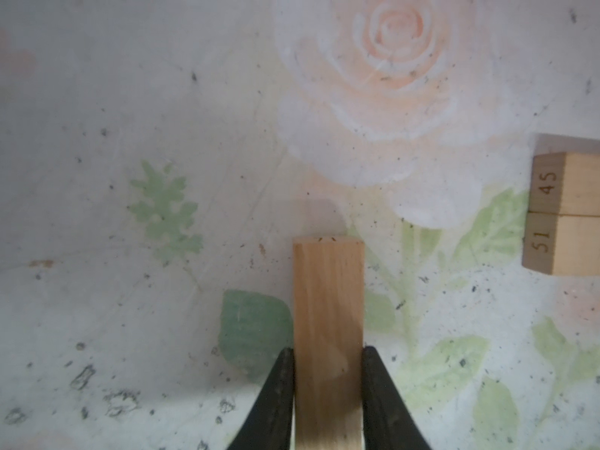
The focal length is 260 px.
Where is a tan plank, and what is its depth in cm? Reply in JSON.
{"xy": [327, 257], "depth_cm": 8.7}
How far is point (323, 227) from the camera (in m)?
0.10
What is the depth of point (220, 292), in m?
0.10
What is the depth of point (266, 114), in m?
0.10
